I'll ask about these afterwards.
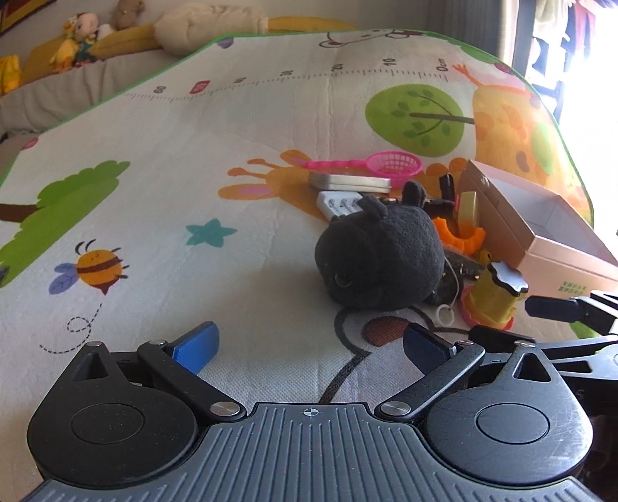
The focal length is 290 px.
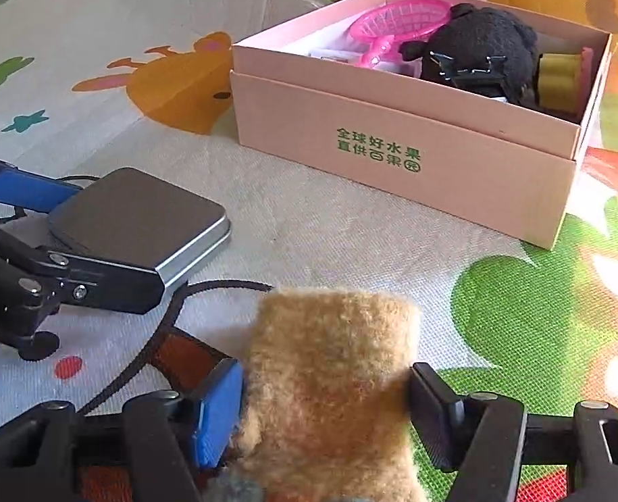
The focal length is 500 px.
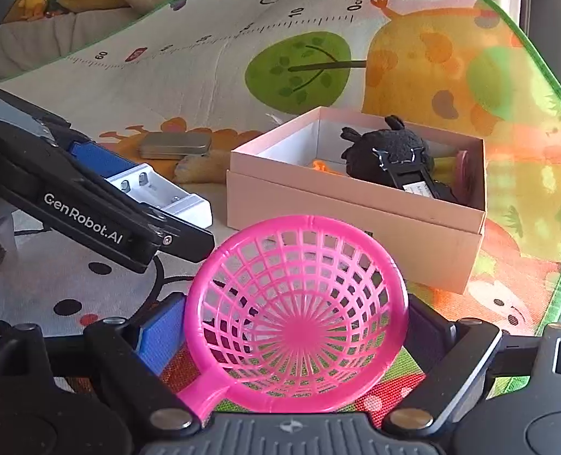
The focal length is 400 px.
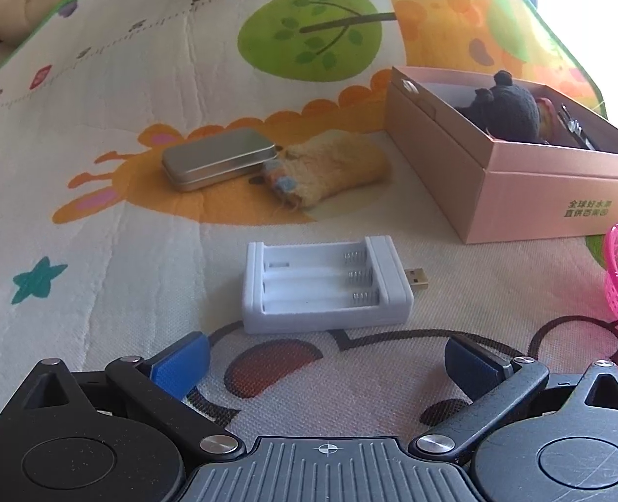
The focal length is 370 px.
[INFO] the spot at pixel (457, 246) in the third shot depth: 0.26 m
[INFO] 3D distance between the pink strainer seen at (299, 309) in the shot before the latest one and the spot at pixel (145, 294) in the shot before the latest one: 0.16 m
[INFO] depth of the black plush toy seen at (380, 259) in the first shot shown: 0.16 m
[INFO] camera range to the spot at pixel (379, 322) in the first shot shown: 0.19 m
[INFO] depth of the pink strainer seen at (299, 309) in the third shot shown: 0.14 m
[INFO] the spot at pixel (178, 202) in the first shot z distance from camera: 0.28 m
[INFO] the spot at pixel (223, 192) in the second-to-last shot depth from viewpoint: 0.41 m
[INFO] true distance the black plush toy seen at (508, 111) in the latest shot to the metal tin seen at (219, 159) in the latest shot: 0.24 m
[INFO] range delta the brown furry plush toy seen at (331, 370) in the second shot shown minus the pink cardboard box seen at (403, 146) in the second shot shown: -0.10 m
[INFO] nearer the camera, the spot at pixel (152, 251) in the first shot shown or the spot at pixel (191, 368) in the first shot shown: The spot at pixel (191, 368) in the first shot shown
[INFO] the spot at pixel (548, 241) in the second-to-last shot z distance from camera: 0.35 m
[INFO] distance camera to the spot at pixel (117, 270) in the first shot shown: 0.18 m
